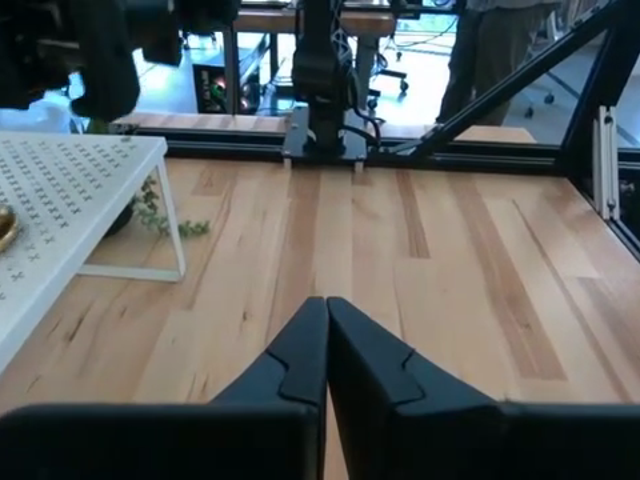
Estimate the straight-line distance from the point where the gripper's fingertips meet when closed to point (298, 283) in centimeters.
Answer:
35.1

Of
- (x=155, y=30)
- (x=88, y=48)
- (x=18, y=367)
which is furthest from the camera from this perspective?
(x=18, y=367)

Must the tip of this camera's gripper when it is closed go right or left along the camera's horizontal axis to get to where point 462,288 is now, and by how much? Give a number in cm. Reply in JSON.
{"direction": "right", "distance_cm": 14.5}

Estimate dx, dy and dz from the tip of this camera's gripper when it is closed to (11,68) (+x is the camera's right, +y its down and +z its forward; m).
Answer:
(-0.155, -0.106, 0.093)

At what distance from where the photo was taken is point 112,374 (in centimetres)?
35.4

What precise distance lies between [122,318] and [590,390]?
419mm

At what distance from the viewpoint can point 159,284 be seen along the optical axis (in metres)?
0.448

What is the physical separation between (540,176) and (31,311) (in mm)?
679

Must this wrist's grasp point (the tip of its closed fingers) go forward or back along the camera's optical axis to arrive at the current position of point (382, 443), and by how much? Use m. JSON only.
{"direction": "back", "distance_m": 0.046}

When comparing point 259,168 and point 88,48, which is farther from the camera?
point 259,168

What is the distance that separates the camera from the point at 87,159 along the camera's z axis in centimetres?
33.5

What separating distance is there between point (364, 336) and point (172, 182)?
0.598 metres

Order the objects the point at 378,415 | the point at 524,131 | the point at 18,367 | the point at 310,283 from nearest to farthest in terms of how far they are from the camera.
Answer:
the point at 378,415 < the point at 18,367 < the point at 310,283 < the point at 524,131

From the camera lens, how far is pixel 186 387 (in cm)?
34.8

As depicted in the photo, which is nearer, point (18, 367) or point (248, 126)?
point (18, 367)

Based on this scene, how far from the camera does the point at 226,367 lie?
1.201ft

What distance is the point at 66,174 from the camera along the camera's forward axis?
314 millimetres

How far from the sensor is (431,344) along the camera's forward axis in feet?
1.310

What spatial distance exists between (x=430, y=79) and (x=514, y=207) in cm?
315.8

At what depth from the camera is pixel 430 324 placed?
41.9 centimetres

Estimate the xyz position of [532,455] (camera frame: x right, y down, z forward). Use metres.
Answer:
(0.018, 0.018, 0.037)

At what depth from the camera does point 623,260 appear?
0.511 m

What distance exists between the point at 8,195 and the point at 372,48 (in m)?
1.822

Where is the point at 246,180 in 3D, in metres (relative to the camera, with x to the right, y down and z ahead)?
(-0.111, -0.088, 0.636)

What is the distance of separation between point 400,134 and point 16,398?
634 millimetres

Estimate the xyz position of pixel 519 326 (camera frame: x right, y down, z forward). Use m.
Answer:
(0.188, 0.082, 0.423)
